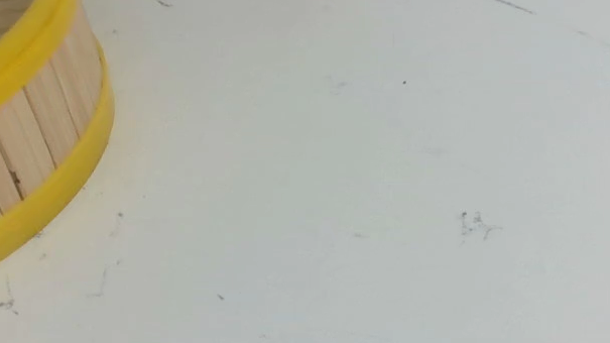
| measured depth of the spot at (191, 244) | 12.7 inches. |
| measured depth of the spot at (411, 141) | 13.9 inches. |
| measured depth of the spot at (514, 13) | 16.4 inches. |
| measured depth of the spot at (434, 90) | 14.9 inches. |
| measured depth of the spot at (485, 256) | 11.9 inches. |
